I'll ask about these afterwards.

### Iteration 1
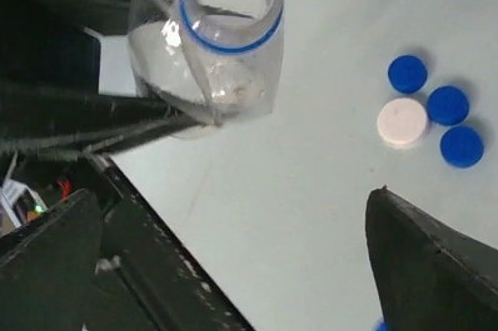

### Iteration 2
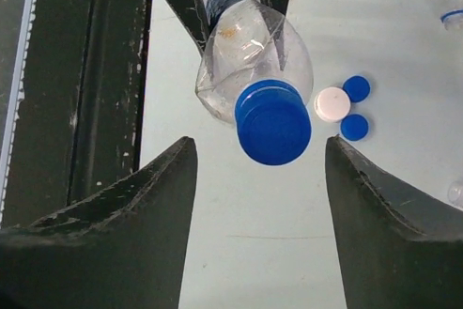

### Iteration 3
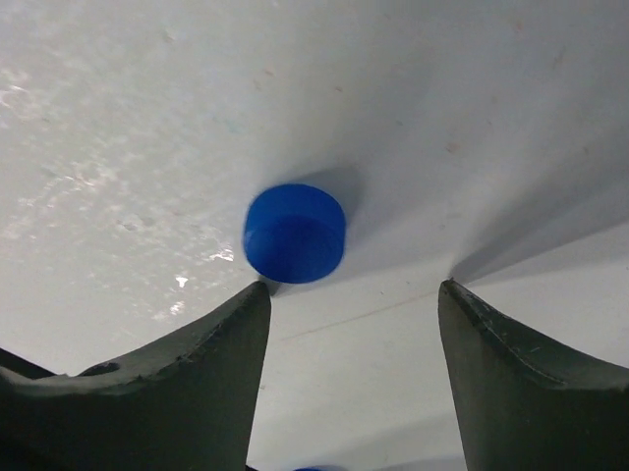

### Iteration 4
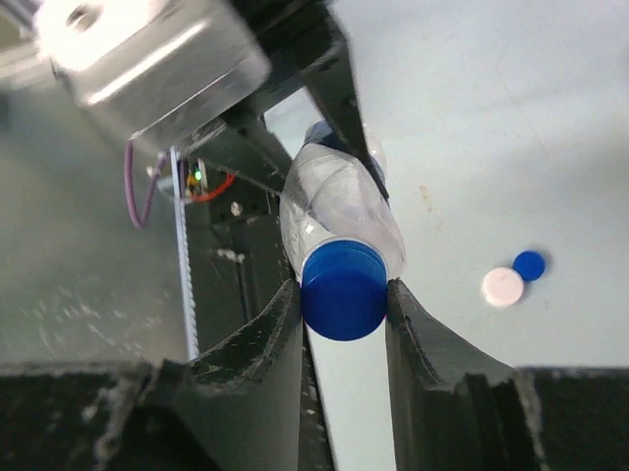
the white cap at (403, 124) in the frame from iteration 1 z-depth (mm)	420
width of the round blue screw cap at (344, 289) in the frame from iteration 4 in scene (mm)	26
